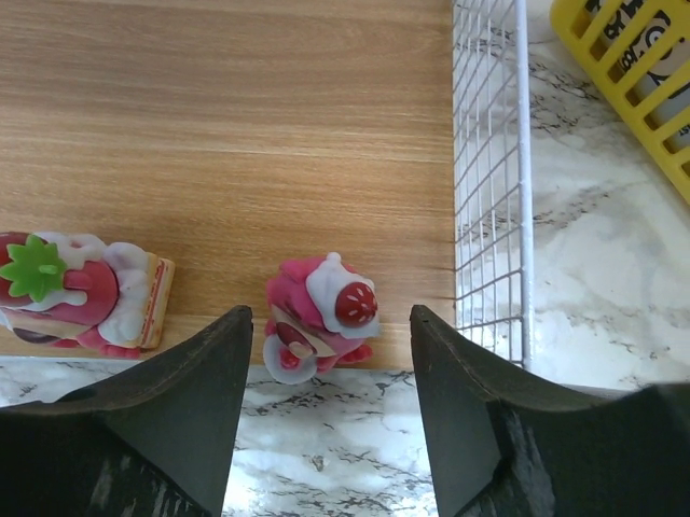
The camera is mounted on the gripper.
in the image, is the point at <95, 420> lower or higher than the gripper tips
The point at <95, 420> is lower in the image.
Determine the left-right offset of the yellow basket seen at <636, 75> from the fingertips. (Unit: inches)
Just about 5.4 in right.
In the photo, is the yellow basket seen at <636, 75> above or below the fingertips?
In the photo, the yellow basket seen at <636, 75> is above the fingertips.
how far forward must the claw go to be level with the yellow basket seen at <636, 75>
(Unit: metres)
Close to 0.103 m.
